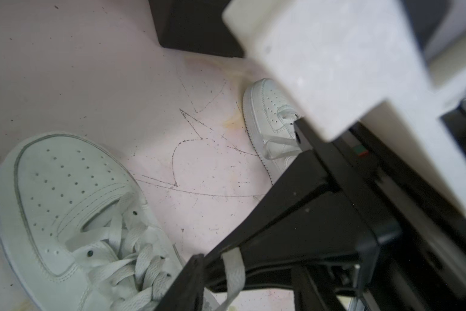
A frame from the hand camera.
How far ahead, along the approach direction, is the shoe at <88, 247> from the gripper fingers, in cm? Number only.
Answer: 3.5
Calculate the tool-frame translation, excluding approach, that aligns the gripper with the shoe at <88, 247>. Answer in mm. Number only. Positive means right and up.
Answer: (-112, -32)
